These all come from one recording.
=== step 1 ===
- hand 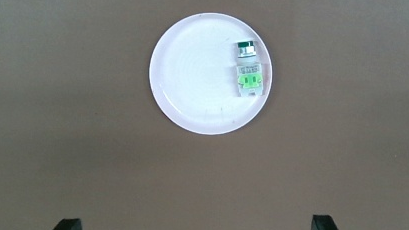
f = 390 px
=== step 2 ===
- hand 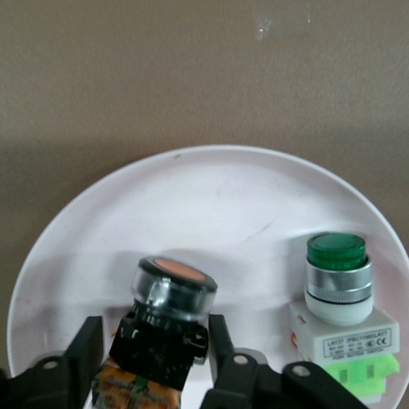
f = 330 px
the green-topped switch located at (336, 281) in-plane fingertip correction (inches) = 3.0 right, 1.3 up
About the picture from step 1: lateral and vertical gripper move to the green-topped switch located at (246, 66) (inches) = 1.7 right, 1.7 up
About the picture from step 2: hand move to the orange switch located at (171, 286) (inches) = 0.3 right, 1.3 up, 1.0 back
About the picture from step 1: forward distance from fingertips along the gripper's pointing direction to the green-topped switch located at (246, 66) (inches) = 16.3
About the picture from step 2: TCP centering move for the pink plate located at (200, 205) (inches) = 0.8 right, 2.5 up
